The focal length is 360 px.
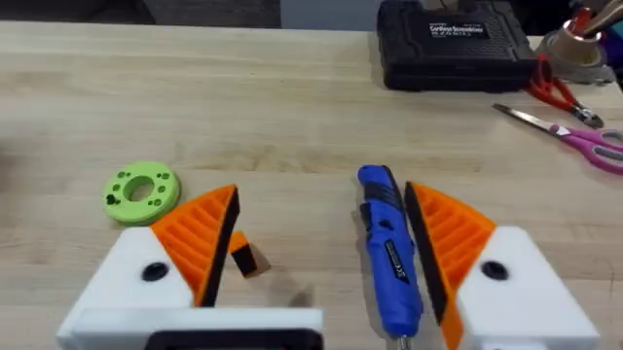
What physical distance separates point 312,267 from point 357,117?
0.799 ft

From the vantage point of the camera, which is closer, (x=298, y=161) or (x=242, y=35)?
(x=298, y=161)

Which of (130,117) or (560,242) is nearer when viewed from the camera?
(560,242)

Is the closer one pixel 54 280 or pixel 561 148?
pixel 54 280

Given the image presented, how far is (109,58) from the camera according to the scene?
0.606m

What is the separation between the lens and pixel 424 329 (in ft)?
1.264

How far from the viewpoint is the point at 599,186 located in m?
0.487

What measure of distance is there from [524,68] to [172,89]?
0.547m

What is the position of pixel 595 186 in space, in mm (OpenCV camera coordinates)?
(383, 23, 487)

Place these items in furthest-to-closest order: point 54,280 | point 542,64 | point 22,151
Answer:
1. point 542,64
2. point 22,151
3. point 54,280

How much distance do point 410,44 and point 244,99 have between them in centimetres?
27.1

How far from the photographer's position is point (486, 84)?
0.564m

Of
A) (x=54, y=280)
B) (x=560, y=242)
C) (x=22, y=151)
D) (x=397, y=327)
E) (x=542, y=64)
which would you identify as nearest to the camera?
(x=397, y=327)

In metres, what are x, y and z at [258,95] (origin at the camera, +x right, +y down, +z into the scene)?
(-0.091, -0.118, 0.566)

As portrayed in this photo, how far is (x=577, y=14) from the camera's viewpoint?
581 millimetres

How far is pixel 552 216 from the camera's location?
461 millimetres

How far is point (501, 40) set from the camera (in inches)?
21.96

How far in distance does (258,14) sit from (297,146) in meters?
1.900

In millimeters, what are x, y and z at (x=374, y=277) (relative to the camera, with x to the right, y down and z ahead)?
(64, 118, 388)

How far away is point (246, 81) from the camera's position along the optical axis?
1.913 feet

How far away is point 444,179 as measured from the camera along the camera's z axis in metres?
0.488

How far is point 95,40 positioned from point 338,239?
1.837 feet

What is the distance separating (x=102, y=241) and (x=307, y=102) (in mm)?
337
